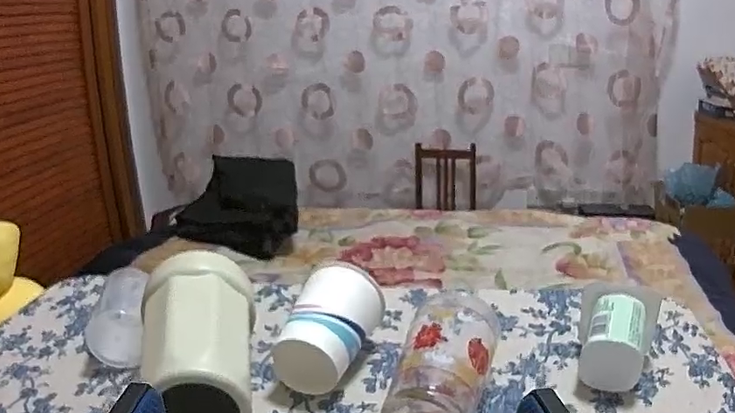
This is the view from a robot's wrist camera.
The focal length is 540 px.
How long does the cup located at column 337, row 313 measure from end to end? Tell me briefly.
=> About 103 millimeters, I think.
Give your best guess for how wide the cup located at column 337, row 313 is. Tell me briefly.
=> The cup located at column 337, row 313: about 55 millimeters.
